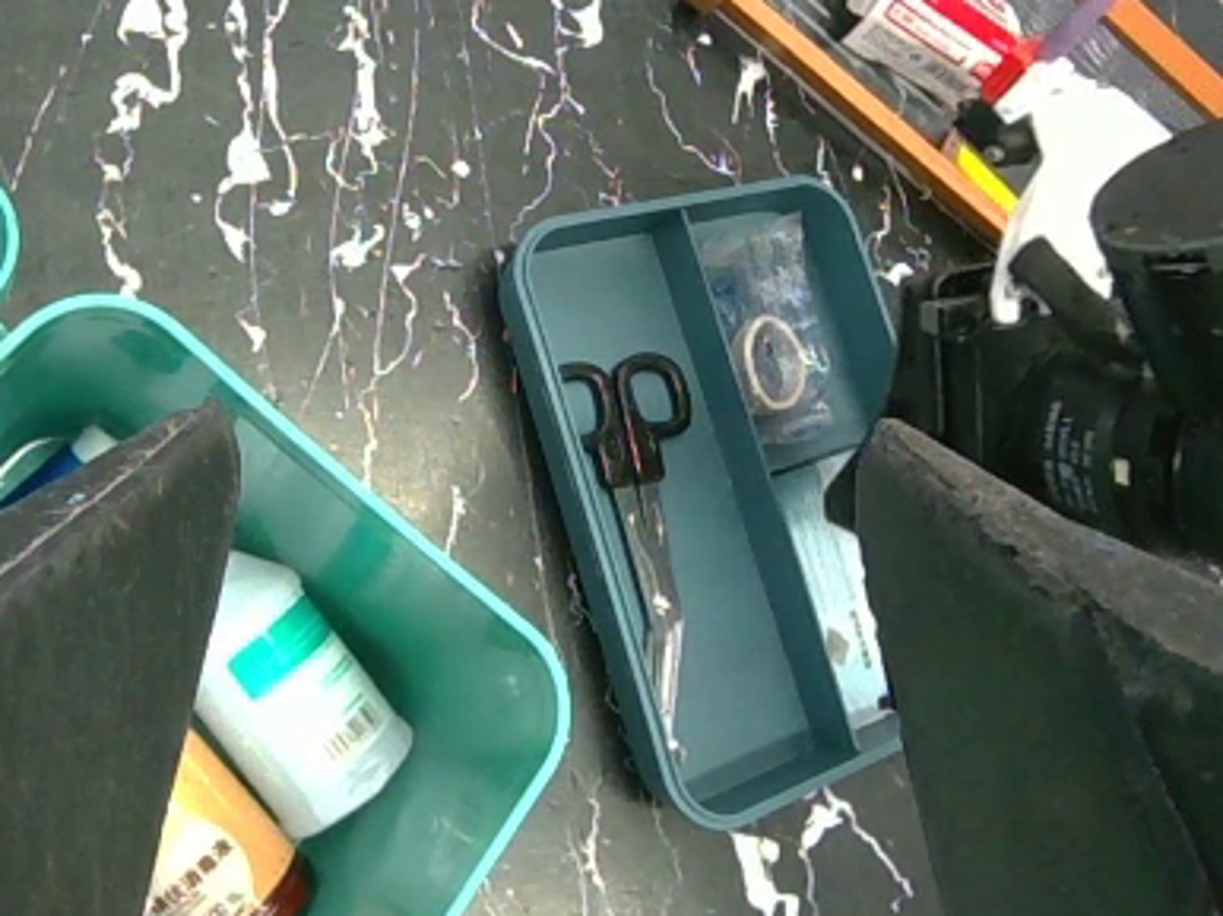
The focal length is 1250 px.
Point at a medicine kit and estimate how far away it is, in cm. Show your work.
Location: (698, 334)
Endpoints: (660, 201), (832, 778)
Apparent size = √((832 − 660)² + (778 − 201)²) = 602 px
Physical size ≈ 21.6 cm
Distance from the camera = focal length × physical size ÷ apparent size = 1250 × 21.6 ÷ 602 = 44.9 cm
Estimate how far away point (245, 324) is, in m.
0.414
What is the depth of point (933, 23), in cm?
54.4
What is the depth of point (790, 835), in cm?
44.3
